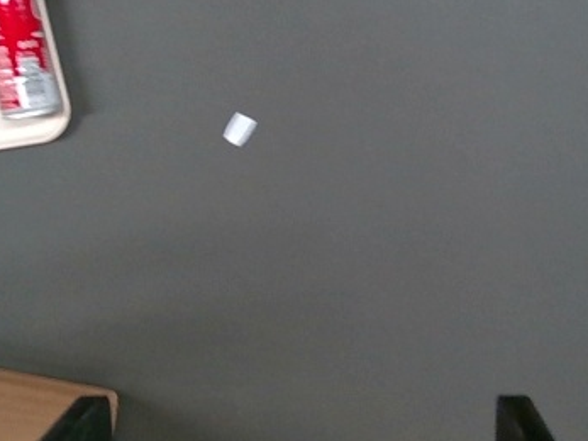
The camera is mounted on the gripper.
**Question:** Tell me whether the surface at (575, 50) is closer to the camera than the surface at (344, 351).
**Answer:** yes

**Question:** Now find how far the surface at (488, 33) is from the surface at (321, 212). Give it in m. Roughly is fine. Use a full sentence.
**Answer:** The vector from the surface at (321, 212) to the surface at (488, 33) has a length of 0.24 meters.

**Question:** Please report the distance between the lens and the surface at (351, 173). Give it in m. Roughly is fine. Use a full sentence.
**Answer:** The distance between the camera and the surface at (351, 173) comes out to 0.65 meters.

